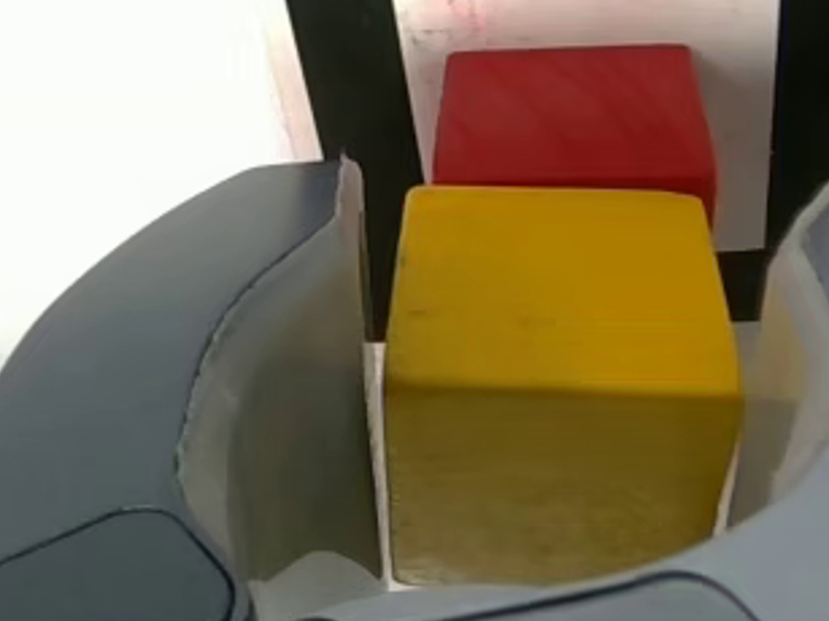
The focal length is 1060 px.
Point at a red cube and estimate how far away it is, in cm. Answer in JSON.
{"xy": [573, 112], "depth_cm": 16.1}
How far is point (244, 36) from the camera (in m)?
0.18
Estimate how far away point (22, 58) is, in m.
0.19
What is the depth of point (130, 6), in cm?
18.2
